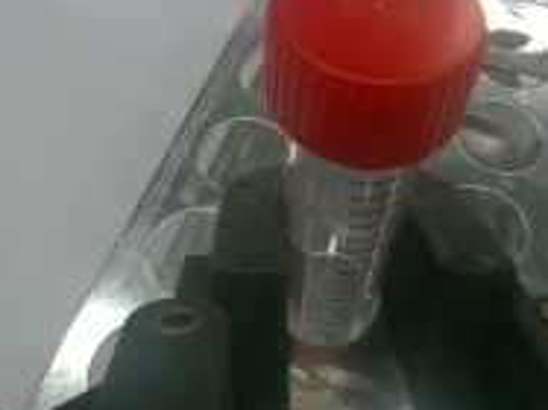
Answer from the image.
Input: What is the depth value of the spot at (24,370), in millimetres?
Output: Somewhere near 177 millimeters.
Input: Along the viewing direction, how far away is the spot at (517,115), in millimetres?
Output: Estimated at 136 millimeters.
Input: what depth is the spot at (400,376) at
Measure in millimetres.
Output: Around 96 millimeters.
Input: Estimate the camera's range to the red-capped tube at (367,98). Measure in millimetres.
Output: Its depth is about 54 millimeters.
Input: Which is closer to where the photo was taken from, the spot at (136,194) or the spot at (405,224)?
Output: The spot at (405,224) is closer to the camera.
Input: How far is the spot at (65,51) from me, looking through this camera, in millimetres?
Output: Roughly 238 millimeters.
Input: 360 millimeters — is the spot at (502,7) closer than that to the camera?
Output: yes
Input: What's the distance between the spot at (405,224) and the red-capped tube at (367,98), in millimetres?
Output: roughly 37 millimeters
